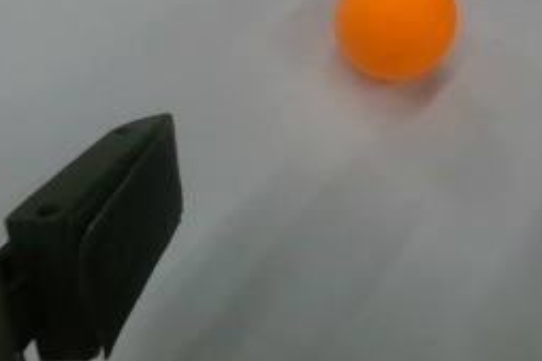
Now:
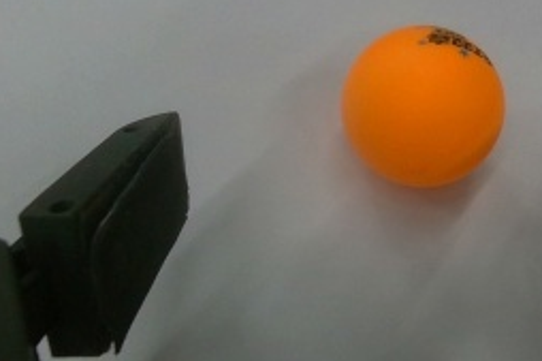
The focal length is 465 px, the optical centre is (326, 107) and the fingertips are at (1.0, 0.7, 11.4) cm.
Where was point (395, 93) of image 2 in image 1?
[373, 2]
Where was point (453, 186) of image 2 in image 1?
[419, 78]
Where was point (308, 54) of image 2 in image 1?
out of view
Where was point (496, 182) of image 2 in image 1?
[456, 85]
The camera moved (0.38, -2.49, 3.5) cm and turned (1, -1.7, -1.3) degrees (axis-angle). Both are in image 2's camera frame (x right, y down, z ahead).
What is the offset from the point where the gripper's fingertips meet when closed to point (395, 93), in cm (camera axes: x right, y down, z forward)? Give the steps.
Match in image 1: (373, 2)
Lens distortion: small
Without the rotation = (373, 2) rotated by (-1, 1.7, 1.3) degrees = (389, 11)
Shift in y = 11 − 93 = -82 px
Pixels from centre = 11 − 107 = -96 px
Depth = (focal length × move down − pixels from centre × move ahead) ÷ shift = (465 × (-2.49) − (-96) × 3.5) ÷ (-82) = (-1157.85 − (-336)) ÷ (-82) = -821.85 ÷ (-82) = 10.0 cm
Right of the camera = (x − centre x) × depth ÷ focal length = (395 − 326) × 10.0 ÷ 465 = 1.5 cm
Down from the camera = (y − centre y) × depth ÷ focal length = (93 − 107) × 10.0 ÷ 465 = -0.3 cm
Offset = (right, down, depth) − fingertips = (1.5, -0.3, 10.0) − (1.0, 0.7, 11.4) = (0.5, -1.0, -1.4) cm
If I closed now, would that point be between the fingertips? maybe
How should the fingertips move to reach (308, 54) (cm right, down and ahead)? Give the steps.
Match in image 1: out of view, so can't triangulate
Depth ≈ 14.9 cm
Right of the camera = (x − centre x) × depth ÷ focal length = (308 − 326) × 14.9 ÷ 465 = -0.6 cm
Down from the camera = (y − centre y) × depth ÷ focal length = (54 − 107) × 14.9 ÷ 465 = -1.7 cm
Offset = (right, down, depth) − fingertips = (-0.6, -1.7, 14.9) − (1.0, 0.7, 11.4) = (-1.6, -2.4, 3.5) cm
If I closed now, would that point be between the fingertips? no
